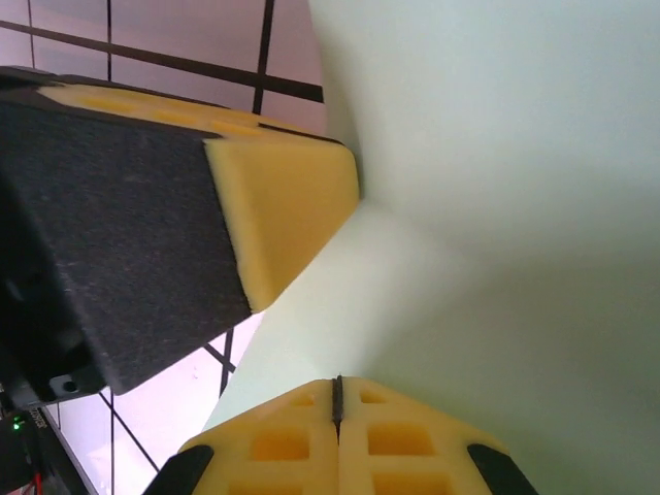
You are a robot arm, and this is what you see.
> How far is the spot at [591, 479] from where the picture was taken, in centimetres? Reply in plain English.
The z-distance from the camera to the spot at [591, 479] is 7.8 centimetres.
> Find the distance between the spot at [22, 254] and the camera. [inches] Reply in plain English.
The camera sees the spot at [22, 254] at a depth of 2.8 inches.
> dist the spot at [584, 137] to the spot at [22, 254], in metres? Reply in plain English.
The Euclidean distance from the spot at [584, 137] to the spot at [22, 254] measures 0.101 metres.
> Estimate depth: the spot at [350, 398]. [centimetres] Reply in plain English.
The spot at [350, 398] is at a depth of 7.9 centimetres.
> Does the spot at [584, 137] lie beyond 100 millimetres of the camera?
no
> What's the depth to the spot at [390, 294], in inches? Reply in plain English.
The distance from the camera to the spot at [390, 294] is 4.0 inches.
